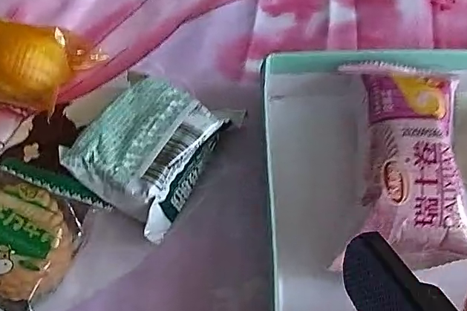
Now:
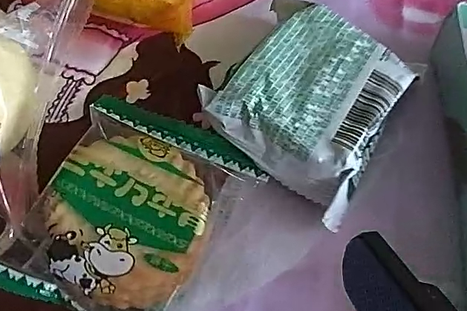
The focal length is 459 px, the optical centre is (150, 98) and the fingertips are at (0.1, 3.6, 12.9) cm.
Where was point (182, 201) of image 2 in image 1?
[45, 226]
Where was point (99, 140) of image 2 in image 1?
out of view
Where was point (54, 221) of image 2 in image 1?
out of view
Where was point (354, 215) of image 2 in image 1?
[178, 231]
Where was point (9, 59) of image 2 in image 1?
out of view
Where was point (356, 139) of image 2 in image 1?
[158, 175]
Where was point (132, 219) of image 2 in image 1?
[13, 238]
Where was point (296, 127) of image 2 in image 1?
[116, 171]
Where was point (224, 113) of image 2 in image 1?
[72, 164]
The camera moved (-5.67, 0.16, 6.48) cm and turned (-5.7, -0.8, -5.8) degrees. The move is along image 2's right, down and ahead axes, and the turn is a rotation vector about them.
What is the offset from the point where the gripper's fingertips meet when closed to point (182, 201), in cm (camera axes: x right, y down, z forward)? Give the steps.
In image 1: (45, 226)
Lens distortion: small
With the camera's turn undone = (45, 226) rotated by (5.7, 0.8, 5.8) degrees = (44, 167)
Parallax in x = 44 - 182 = -138 px
Pixels from centre = 44 - 150 = -106 px
Depth = (focal length * move right - pixels from centre * move ahead) / parallax = (459 * (-5.67) - (-106) * 6.48) / (-138) = (-2602.53 - (-686.88)) / (-138) = -1915.65 / (-138) = 13.9 cm
Right of the camera = (x - centre x) * depth / focal length = (182 - 150) * 13.9 / 459 = 1.0 cm
Down from the camera = (y - centre y) * depth / focal length = (201 - 98) * 13.9 / 459 = 3.1 cm
Offset = (right, down, depth) - fingertips = (1.0, 3.1, 13.9) - (0.1, 3.6, 12.9) = (0.9, -0.5, 1.0) cm
Between the fingers? maybe
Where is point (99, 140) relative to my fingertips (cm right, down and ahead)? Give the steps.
In image 1: out of view, so can't triangulate
Estimated depth ~ 14.4 cm
Right of the camera = (x - centre x) * depth / focal length = (99 - 150) * 14.4 / 459 = -1.6 cm
Down from the camera = (y - centre y) * depth / focal length = (140 - 98) * 14.4 / 459 = 1.3 cm
Offset = (right, down, depth) - fingertips = (-1.6, 1.3, 14.4) - (0.1, 3.6, 12.9) = (-1.7, -2.3, 1.5) cm
Between the fingers? no
